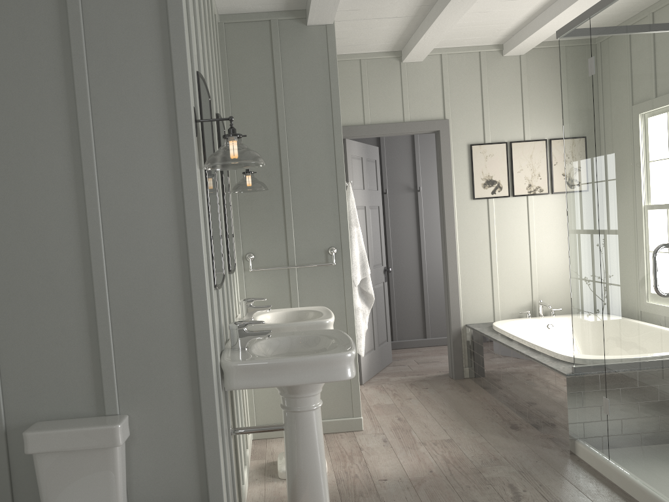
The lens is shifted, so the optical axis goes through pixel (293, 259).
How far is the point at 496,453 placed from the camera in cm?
336

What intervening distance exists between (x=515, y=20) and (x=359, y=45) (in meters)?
1.15

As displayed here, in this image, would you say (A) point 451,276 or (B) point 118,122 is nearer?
(B) point 118,122

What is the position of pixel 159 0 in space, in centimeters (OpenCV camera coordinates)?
(-46, -89, 198)

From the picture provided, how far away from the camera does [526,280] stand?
4923 mm

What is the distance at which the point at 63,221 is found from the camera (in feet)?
6.58

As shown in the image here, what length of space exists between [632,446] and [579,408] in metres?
0.48

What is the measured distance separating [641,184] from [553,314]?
100 inches

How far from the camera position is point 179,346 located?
204 centimetres

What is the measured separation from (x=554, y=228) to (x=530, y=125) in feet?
2.93

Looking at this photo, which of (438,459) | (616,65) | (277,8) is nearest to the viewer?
(616,65)

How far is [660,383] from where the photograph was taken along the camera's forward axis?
252cm

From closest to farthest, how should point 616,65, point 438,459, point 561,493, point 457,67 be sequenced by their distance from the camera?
point 616,65, point 561,493, point 438,459, point 457,67

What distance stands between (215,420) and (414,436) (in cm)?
203

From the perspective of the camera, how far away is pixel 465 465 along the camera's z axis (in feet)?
10.6

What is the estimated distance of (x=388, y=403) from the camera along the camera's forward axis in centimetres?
441

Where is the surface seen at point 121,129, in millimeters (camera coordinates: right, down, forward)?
(-595, -453, 1998)

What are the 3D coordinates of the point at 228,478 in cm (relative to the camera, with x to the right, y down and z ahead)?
(-25, 85, 225)

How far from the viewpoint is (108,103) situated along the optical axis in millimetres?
1991

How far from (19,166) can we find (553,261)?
14.2 feet

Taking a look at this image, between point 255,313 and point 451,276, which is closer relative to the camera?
point 255,313

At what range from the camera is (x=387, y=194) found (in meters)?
6.13

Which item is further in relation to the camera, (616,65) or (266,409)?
(266,409)
